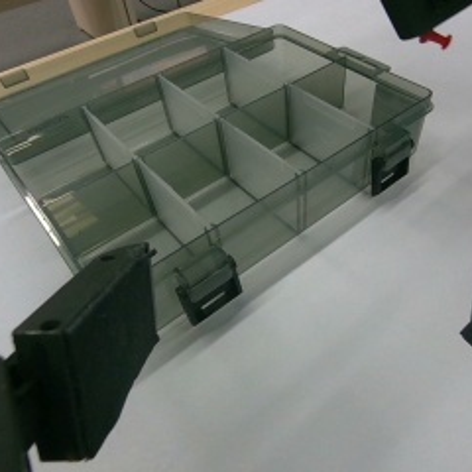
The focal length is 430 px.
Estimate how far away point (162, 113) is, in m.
0.27
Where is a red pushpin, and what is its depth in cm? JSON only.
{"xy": [433, 36], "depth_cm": 19.1}
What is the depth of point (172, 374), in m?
0.17
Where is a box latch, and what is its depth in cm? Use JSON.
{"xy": [207, 278], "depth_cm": 17.3}
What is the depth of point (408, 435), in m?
0.16
